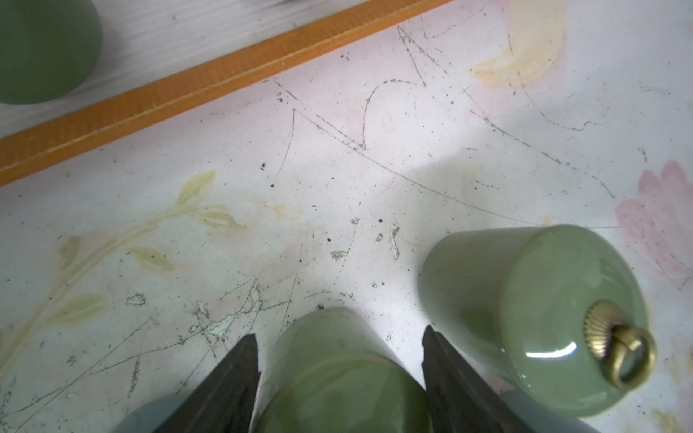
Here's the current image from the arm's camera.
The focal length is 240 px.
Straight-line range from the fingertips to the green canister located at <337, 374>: 11 mm.
